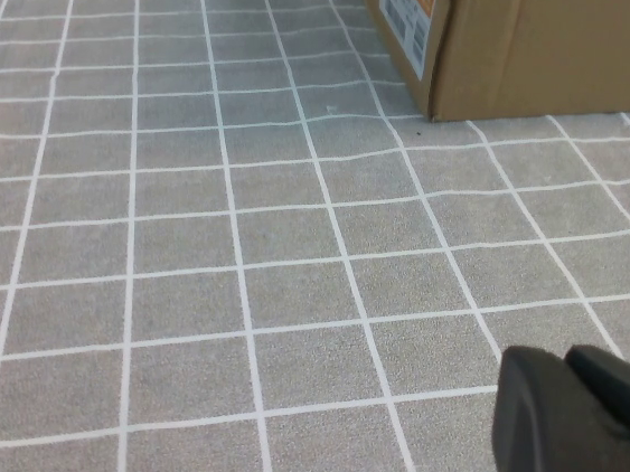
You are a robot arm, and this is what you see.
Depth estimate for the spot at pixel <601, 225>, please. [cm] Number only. 33.5
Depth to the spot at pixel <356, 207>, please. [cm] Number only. 33.8
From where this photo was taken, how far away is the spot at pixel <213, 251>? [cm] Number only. 30.9
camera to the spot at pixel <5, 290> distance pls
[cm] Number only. 28.4
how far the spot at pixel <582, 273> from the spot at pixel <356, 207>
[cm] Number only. 10.8
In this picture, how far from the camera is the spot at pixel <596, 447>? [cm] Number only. 7.9
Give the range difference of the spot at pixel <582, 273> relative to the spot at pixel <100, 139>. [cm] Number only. -6.4
